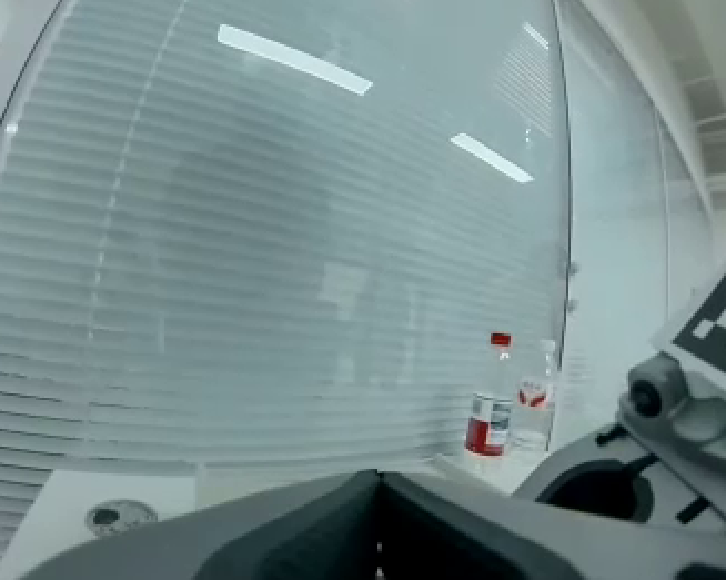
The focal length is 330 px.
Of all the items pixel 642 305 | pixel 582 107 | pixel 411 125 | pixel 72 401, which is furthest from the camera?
pixel 642 305

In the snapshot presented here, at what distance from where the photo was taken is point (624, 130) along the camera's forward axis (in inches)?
42.30

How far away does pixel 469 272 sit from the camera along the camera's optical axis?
609 mm

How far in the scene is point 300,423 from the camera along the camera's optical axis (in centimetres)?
45.5

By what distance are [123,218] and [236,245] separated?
14.2 centimetres

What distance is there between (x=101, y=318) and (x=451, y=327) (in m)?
0.532

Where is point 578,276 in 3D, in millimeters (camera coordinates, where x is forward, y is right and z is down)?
(802, 576, -41)

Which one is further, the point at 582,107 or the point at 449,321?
the point at 582,107

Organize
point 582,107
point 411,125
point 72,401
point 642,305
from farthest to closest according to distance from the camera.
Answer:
point 642,305, point 582,107, point 411,125, point 72,401

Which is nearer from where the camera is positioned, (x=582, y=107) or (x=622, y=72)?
(x=582, y=107)

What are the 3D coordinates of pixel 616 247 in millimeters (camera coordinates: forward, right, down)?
(950, 840, -150)

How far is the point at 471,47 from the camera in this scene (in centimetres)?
63.6

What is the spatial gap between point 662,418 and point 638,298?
133.5 cm

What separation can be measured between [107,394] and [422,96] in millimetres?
672

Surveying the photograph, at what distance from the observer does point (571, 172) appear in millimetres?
798

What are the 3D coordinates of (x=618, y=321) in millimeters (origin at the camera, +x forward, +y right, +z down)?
(958, 862, 97)

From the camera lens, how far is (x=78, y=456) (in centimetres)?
31.2

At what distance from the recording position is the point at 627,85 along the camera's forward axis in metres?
1.160

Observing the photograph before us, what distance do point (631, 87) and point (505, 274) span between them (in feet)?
4.767

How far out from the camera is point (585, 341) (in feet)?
2.699

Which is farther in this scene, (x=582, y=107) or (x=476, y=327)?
(x=582, y=107)

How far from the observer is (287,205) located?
450 mm

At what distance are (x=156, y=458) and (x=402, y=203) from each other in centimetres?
51.6
